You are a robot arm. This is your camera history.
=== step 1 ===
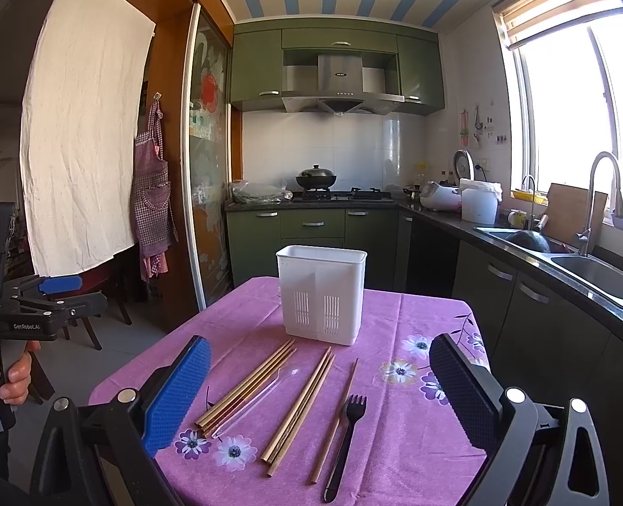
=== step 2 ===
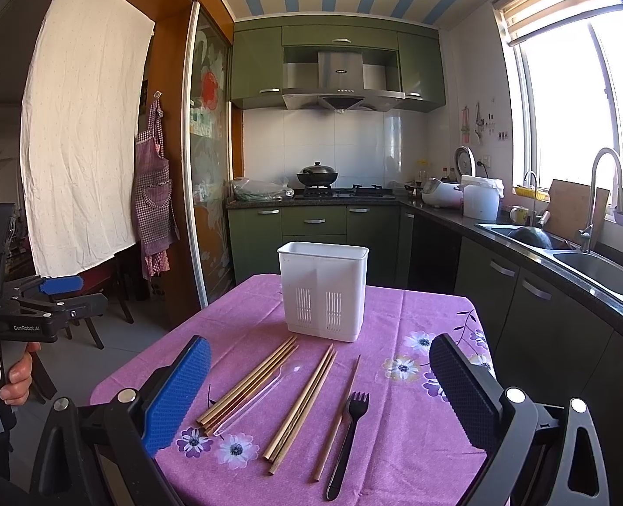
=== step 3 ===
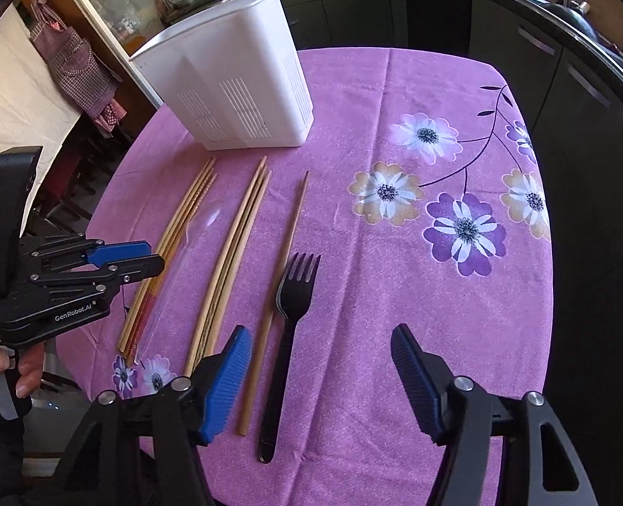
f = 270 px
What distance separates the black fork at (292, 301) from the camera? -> 188 millimetres
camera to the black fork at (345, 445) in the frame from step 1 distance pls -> 251 millimetres
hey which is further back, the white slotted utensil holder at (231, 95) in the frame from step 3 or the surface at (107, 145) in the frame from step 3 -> the surface at (107, 145) in the frame from step 3
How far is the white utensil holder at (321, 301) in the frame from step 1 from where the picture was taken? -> 434 millimetres
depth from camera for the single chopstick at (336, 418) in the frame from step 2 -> 286 millimetres
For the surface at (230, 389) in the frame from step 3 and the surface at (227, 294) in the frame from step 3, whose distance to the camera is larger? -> the surface at (227, 294) in the frame from step 3
